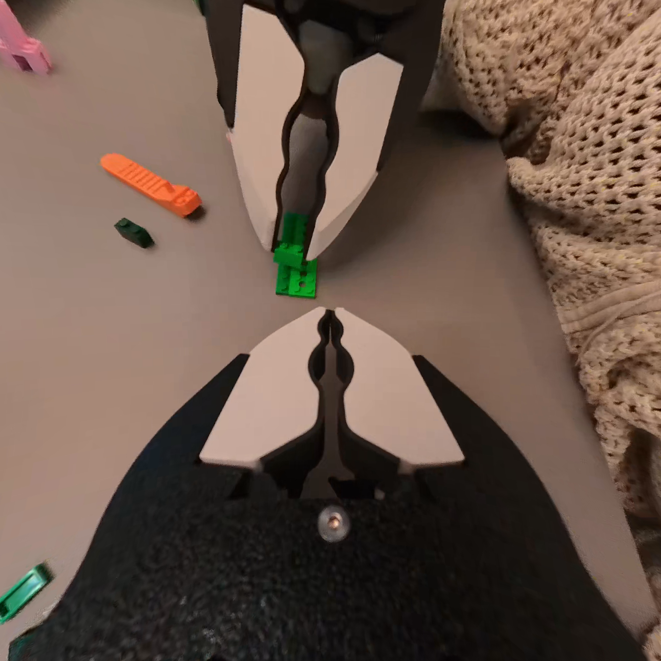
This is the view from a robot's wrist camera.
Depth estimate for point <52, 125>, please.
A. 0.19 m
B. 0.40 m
A.
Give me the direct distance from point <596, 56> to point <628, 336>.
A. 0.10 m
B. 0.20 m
B.
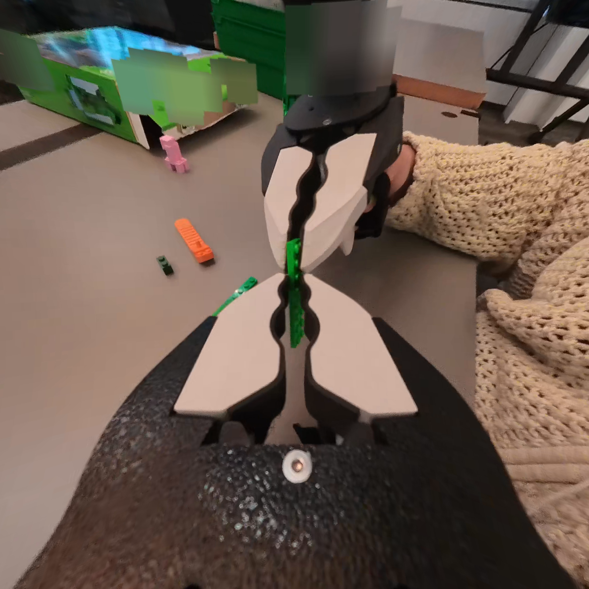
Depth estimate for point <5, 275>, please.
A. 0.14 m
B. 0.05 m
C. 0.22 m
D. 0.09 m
C.
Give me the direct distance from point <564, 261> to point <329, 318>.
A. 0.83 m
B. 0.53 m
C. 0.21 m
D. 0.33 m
C.
